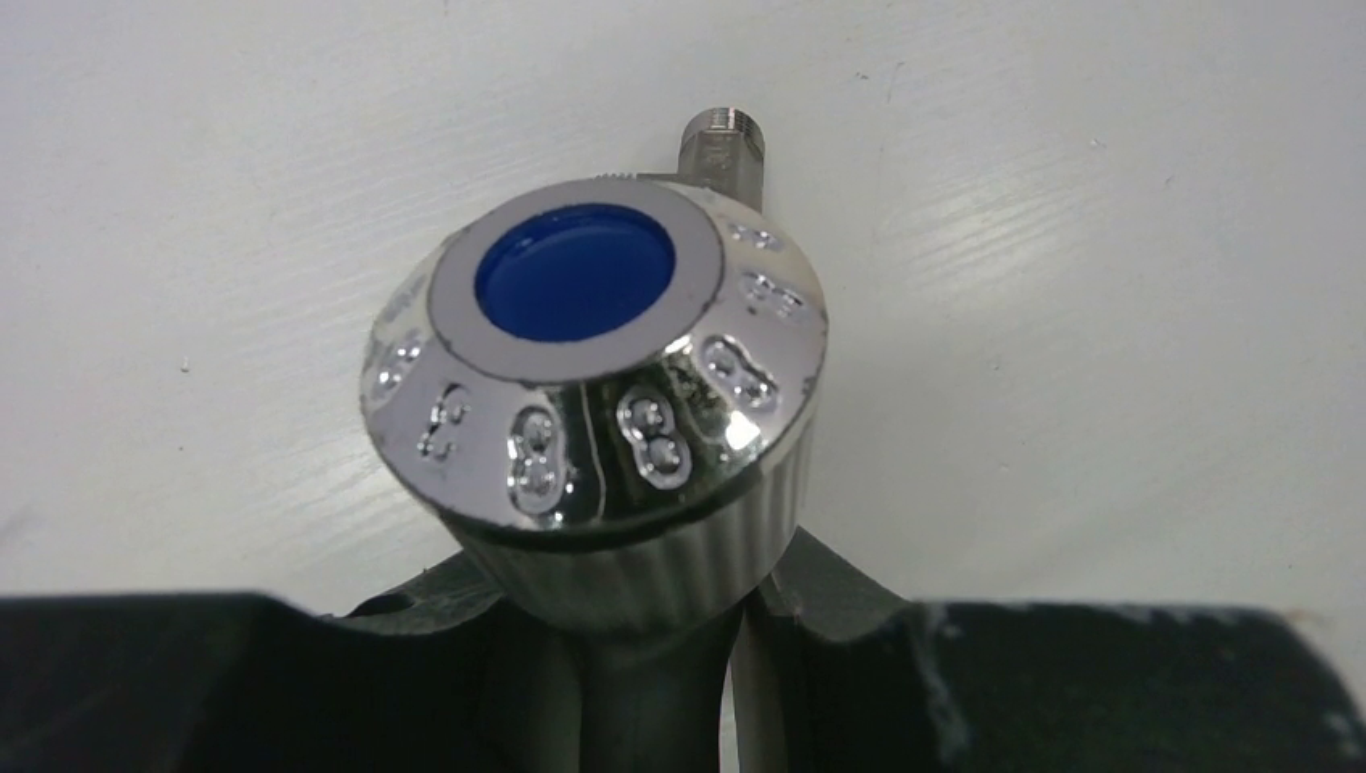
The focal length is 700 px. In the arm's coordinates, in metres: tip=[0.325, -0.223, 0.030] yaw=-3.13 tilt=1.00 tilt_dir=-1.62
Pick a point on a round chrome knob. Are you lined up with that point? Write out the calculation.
Round chrome knob: at (595, 358)
Spot straight below the gripper: (670, 471)
Error right in the image ≈ -0.010 m
Error up in the image ≈ 0.010 m
Image right, in the arm's axes = (cos(yaw), sin(yaw)) = (cos(-3.13), sin(-3.13)) = (-1.000, -0.012)
Image up, in the arm's axes = (-sin(yaw), cos(yaw)) = (0.012, -1.000)
Move = error right * image right + error up * image up = -0.010 * (-1.000, -0.012) + 0.010 * (0.012, -1.000) = (0.010, -0.010) m
Goal = tip + move = (0.325, -0.223) + (0.010, -0.010) = (0.335, -0.233) m
Length of the move = sqrt(0.010^2 + (-0.010)^2) = 0.014 m
Lined up (within 0.02 m)? 0.014 < 0.02, so yes
